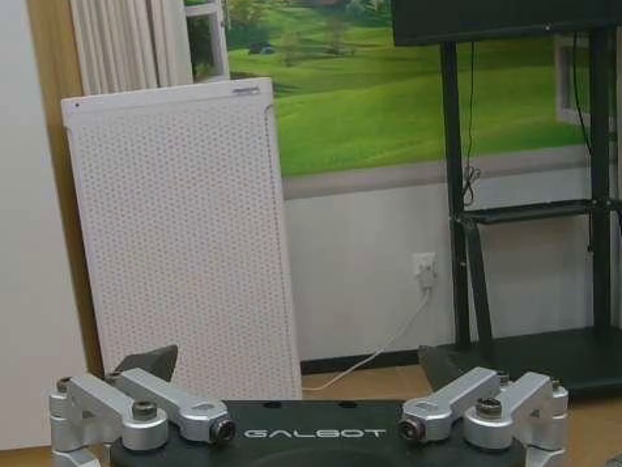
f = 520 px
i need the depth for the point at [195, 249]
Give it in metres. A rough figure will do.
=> 1.4
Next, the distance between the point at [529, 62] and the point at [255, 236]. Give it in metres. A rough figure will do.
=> 1.2
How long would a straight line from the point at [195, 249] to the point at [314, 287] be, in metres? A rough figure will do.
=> 0.7
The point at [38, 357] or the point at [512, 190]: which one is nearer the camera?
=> point at [38, 357]
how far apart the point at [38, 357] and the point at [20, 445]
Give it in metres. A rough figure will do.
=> 0.3
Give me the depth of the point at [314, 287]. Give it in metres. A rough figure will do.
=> 2.0
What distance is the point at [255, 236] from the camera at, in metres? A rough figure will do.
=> 1.4
